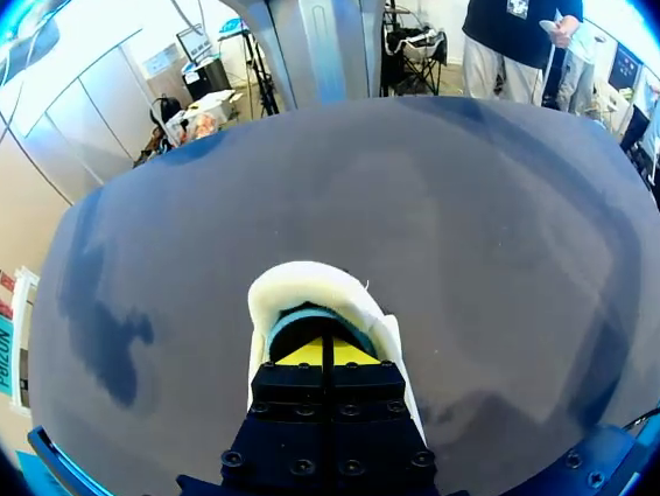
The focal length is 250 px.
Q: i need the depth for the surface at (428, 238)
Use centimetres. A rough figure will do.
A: Around 22 centimetres.
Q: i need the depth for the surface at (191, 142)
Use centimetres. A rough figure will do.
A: Around 38 centimetres.
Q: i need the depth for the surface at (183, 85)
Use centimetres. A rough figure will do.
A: Around 183 centimetres.
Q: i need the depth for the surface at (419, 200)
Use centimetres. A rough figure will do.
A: Around 24 centimetres.
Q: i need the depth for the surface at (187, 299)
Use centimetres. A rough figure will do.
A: Around 22 centimetres.
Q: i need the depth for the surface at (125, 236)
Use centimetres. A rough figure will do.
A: Around 29 centimetres.
